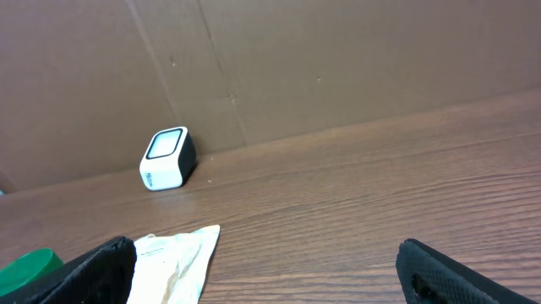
Q1. Tell me whether the green-lidded jar at (40, 261) is left or right of the end effector.
A1. left

Q2. How far must I push the gripper forward so the fingertips line up with the green-lidded jar at (40, 261) (m)?
A2. 0.15

